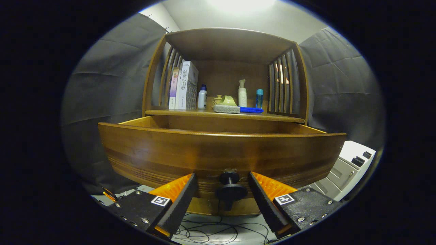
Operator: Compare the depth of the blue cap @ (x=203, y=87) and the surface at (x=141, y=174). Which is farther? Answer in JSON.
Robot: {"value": "blue cap @ (x=203, y=87)"}
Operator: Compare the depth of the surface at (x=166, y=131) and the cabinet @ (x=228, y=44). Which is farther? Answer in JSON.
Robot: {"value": "cabinet @ (x=228, y=44)"}
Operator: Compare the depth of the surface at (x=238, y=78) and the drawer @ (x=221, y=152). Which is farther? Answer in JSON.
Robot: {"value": "surface at (x=238, y=78)"}
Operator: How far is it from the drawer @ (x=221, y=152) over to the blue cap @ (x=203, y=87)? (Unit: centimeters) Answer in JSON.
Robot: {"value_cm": 44.1}
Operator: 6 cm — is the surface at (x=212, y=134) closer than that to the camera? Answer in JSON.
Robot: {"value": false}
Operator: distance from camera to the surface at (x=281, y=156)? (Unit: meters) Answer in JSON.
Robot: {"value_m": 0.137}
